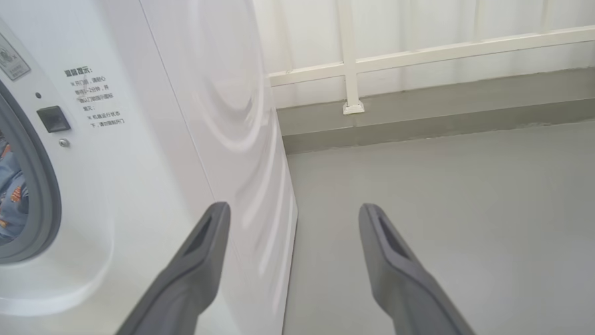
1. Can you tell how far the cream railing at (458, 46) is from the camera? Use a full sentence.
In camera coordinates, the cream railing at (458, 46) has a depth of 43.8 inches.
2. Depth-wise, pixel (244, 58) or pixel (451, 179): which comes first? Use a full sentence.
From the camera's viewpoint, the closer of pixel (244, 58) and pixel (451, 179) is pixel (244, 58).
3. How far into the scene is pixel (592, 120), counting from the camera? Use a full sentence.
The image puts pixel (592, 120) at a depth of 39.9 inches.
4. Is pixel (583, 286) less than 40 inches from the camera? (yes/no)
yes
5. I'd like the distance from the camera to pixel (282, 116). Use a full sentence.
The estimated depth of pixel (282, 116) from the camera is 50.0 inches.
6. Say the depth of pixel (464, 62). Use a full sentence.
The z-distance from the camera to pixel (464, 62) is 48.2 inches.
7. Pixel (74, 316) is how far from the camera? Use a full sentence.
From the viewpoint of this photo, pixel (74, 316) is 15.6 inches away.
